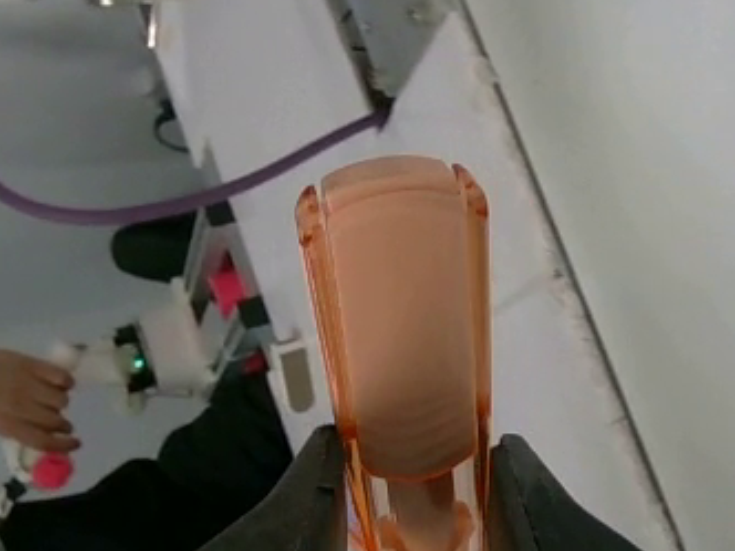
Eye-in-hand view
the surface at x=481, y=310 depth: 13.4 centimetres.
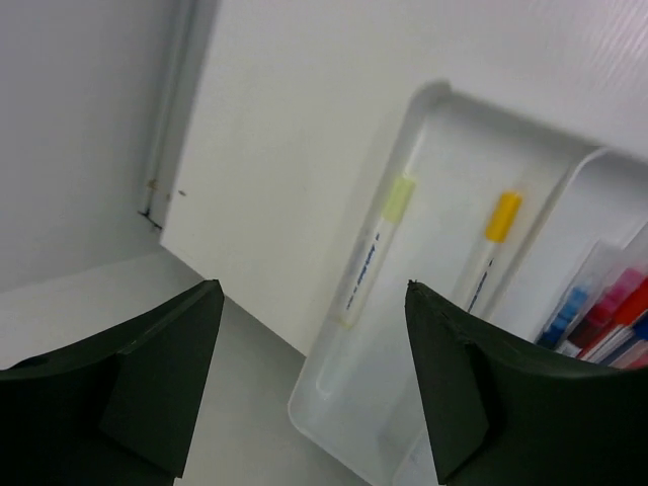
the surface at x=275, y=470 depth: 32.7 centimetres.
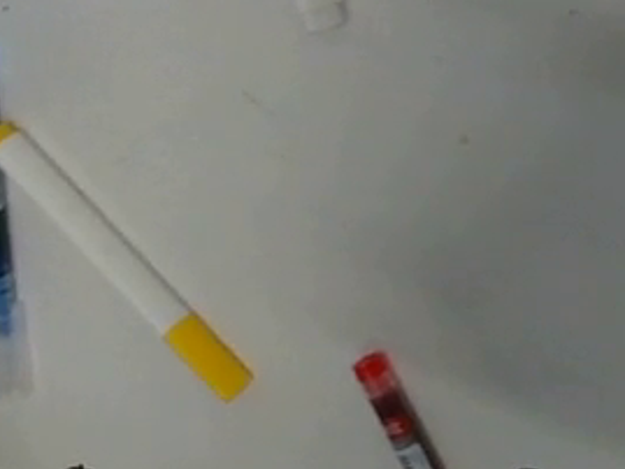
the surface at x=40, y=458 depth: 38.4 centimetres.
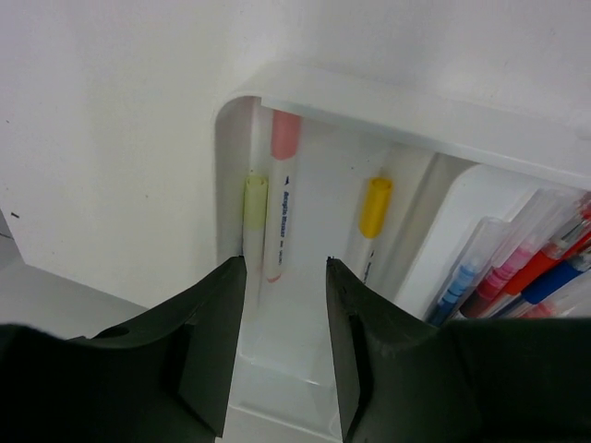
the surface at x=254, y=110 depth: 17.2 centimetres.
